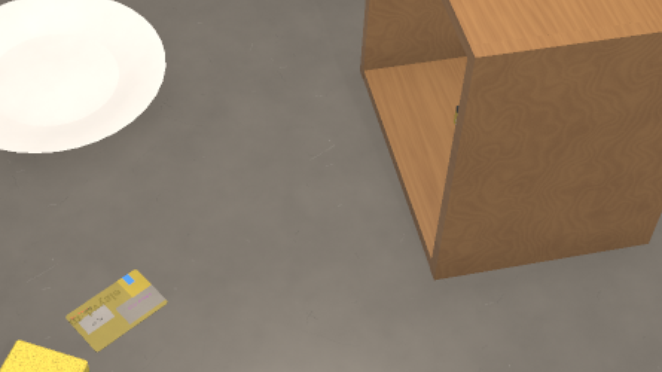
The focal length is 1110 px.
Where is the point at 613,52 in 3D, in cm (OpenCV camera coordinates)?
(23.4, -11.1, 92.6)

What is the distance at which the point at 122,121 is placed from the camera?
1226 mm

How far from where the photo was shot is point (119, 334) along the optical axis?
1075 millimetres

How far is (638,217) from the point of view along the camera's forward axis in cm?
112.9

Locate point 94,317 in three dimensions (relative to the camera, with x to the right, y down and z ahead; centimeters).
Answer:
(-23.0, 12.8, 108.5)

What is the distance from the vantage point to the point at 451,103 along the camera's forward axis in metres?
1.269

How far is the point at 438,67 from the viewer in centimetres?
130.6

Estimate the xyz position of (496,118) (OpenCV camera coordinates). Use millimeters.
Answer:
(141, -58, 956)

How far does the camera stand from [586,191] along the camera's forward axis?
107.1cm

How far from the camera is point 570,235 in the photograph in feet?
3.691

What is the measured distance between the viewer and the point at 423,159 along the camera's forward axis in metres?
1.213

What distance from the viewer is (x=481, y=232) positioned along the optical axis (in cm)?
108.5
